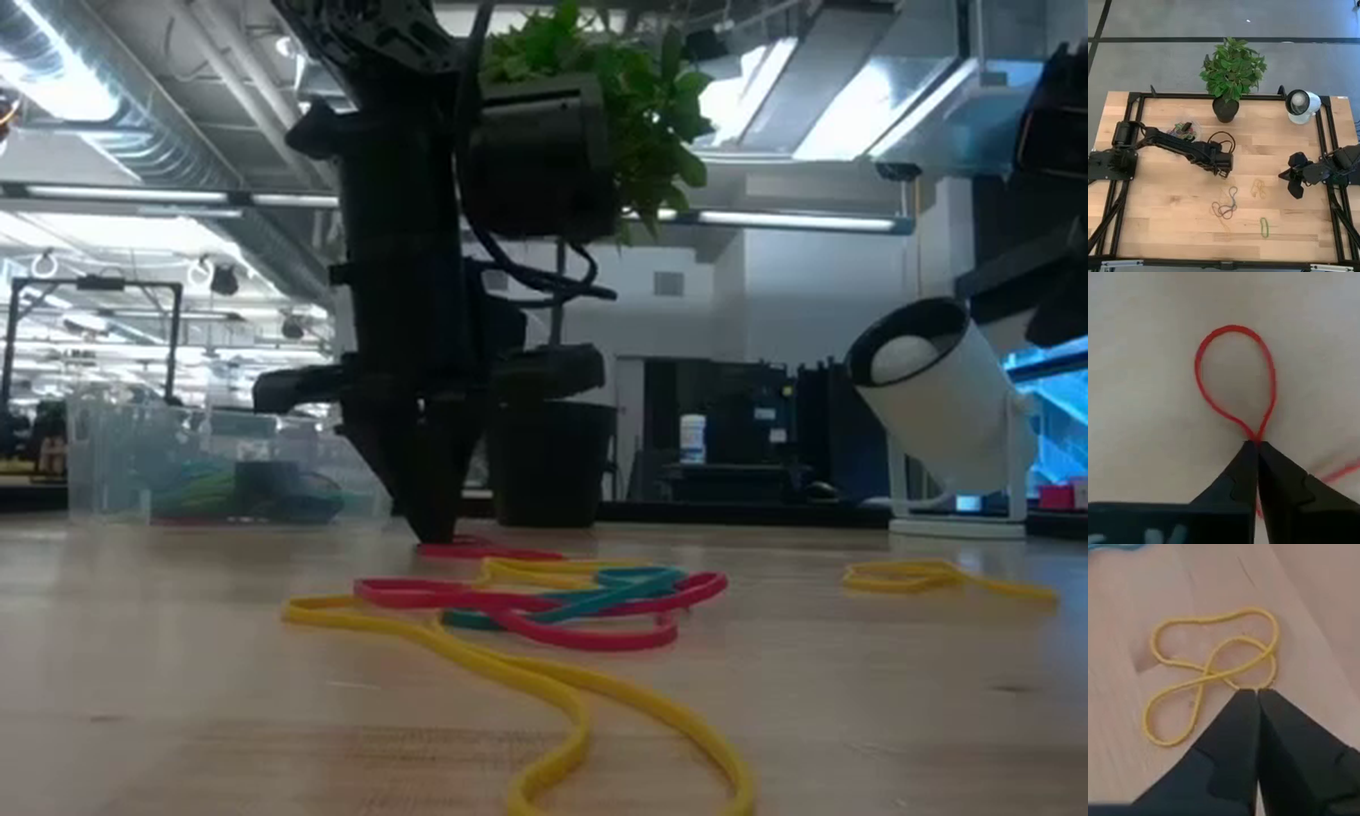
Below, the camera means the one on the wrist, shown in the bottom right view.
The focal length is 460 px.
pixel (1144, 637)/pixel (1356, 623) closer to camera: Pixel (1356, 623)
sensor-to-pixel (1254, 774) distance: 67 mm
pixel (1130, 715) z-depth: 235 mm
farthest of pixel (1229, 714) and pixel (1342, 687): Pixel (1342, 687)
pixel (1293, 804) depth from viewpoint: 80 mm
